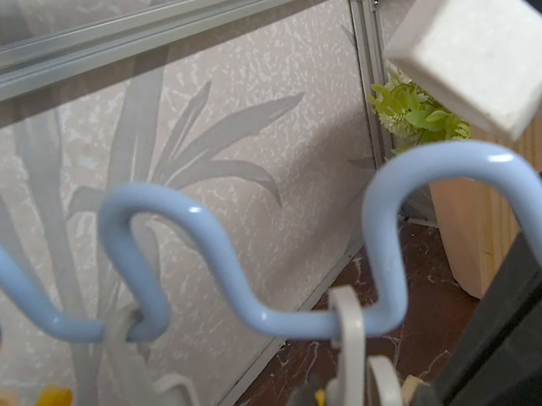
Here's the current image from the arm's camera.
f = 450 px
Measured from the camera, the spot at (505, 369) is 10.4 centimetres away.
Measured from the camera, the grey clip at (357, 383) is 7.6 centimetres away.
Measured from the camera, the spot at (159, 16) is 40.3 centimetres away.
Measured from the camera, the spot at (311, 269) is 67.1 centimetres away.
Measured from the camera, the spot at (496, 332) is 11.3 centimetres away.
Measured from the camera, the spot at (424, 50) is 7.7 centimetres away.
